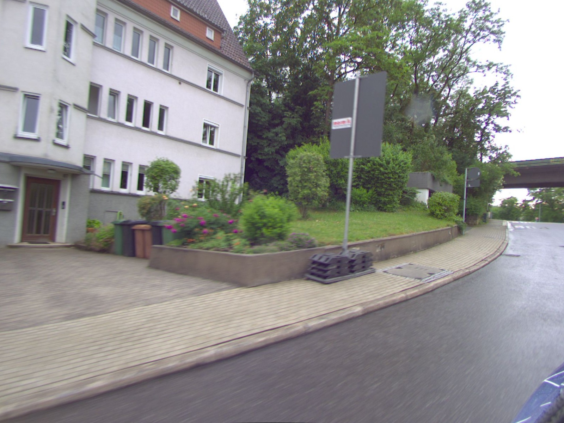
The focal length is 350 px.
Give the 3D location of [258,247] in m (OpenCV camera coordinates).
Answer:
(-0.45, 0.66, 6.60)

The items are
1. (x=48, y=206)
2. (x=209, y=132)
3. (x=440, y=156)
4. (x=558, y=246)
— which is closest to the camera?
(x=48, y=206)

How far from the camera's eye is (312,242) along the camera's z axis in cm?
738

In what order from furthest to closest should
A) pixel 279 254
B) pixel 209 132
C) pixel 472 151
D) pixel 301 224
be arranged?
pixel 472 151 > pixel 209 132 > pixel 301 224 > pixel 279 254

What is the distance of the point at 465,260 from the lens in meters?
9.78

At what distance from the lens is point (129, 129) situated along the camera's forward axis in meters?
15.6

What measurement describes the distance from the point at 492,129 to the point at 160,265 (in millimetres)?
41334

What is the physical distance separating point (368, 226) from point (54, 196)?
35.8ft

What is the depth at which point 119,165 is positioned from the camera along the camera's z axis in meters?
15.3

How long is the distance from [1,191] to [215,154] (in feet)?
34.0

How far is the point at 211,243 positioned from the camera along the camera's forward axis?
7284 millimetres

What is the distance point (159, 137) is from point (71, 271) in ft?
35.1

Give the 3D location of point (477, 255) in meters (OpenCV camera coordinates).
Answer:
(5.85, 1.28, 10.64)

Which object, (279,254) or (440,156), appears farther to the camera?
(440,156)

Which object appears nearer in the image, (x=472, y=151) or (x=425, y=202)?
(x=425, y=202)

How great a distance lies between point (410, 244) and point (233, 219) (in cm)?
536

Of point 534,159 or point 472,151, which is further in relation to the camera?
point 534,159

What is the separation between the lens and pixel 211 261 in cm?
673

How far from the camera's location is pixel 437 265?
8.69 m

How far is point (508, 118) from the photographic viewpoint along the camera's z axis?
39714 mm

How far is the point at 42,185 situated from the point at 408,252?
1230cm

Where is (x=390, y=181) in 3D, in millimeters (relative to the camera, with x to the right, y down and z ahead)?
(5231, -1383, 16989)

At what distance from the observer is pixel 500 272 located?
8.81 m
